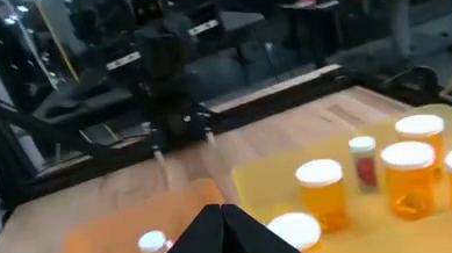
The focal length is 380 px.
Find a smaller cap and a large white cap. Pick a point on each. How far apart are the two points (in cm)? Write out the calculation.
Smaller cap: pixel (417, 125), depth: about 39.8 cm
Large white cap: pixel (318, 172), depth: about 38.1 cm
Difference in the image plane: about 12.1 cm
Depth difference = 39.8 - 38.1 = 1.7 cm
Distance = sqrt(difference in the image plane^2 + depth difference^2) = sqrt(12.1^2 + 1.7^2) = 12.2 cm
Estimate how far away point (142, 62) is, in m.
0.54
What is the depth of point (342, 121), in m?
0.62
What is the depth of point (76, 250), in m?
0.43
